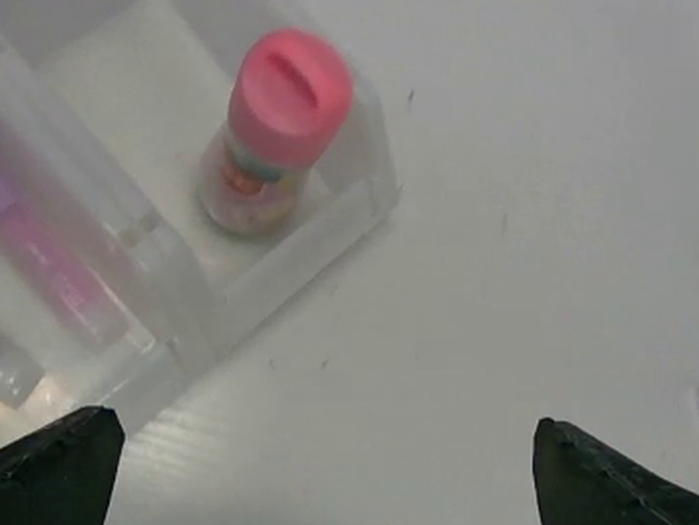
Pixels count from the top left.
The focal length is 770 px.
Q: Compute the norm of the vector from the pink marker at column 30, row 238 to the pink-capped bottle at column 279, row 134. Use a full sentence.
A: Measured point to point, the pink marker at column 30, row 238 and the pink-capped bottle at column 279, row 134 are 141 mm apart.
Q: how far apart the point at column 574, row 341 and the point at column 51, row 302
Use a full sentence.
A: A straight line from the point at column 574, row 341 to the point at column 51, row 302 would be 277 mm long.
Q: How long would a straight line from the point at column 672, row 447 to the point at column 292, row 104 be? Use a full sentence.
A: The point at column 292, row 104 lies at a distance from the point at column 672, row 447 of about 305 mm.
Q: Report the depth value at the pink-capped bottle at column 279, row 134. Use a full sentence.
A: The picture puts the pink-capped bottle at column 279, row 134 at a depth of 280 mm.
